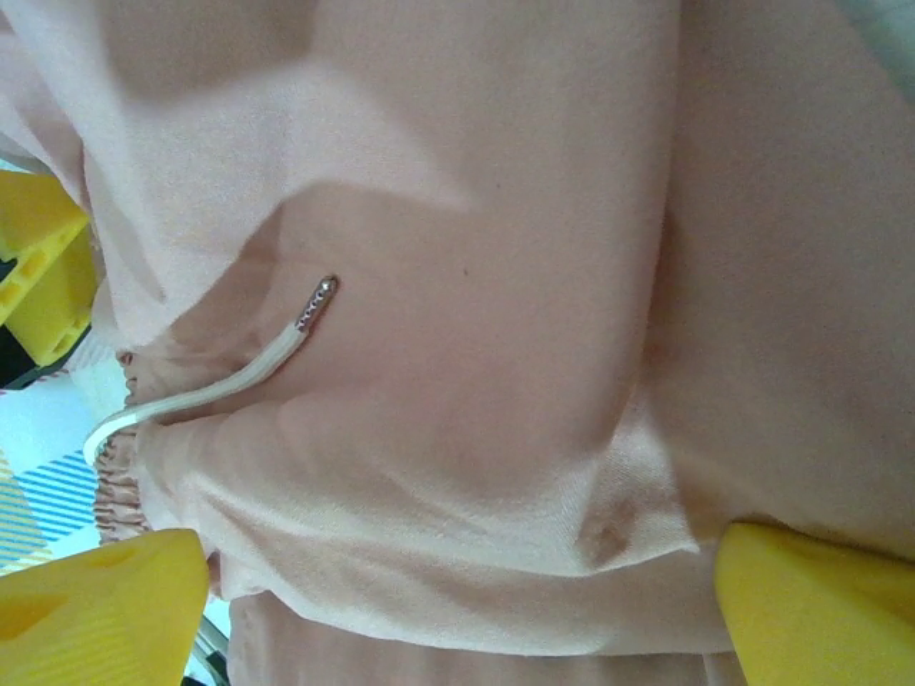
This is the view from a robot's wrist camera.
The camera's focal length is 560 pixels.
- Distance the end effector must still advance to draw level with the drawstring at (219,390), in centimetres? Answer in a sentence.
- The forward distance from the fingertips along the gripper's axis to the drawstring at (219,390) is 5.2 cm.
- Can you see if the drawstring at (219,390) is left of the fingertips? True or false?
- True.
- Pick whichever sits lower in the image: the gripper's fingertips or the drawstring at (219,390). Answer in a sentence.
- In the image, the gripper's fingertips appear lower than the drawstring at (219,390).
